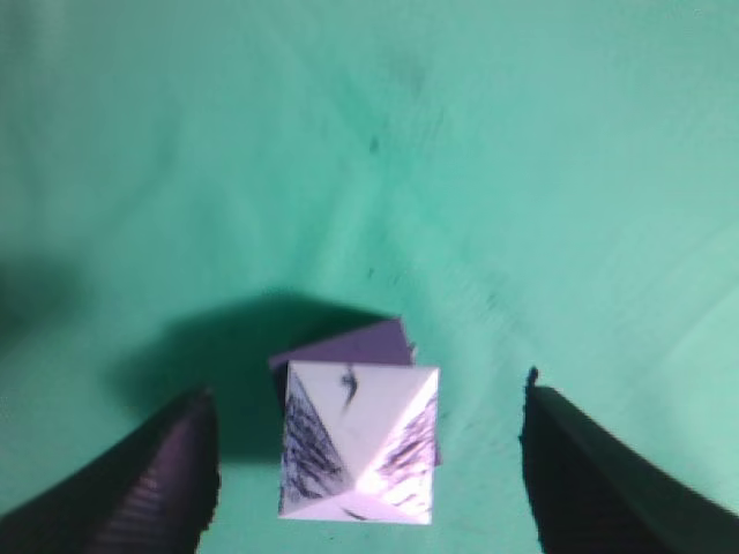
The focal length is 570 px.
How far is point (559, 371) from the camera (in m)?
0.332
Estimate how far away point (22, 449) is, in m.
0.304
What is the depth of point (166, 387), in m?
0.311
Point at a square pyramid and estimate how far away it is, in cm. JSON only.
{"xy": [360, 420], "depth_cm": 23.1}
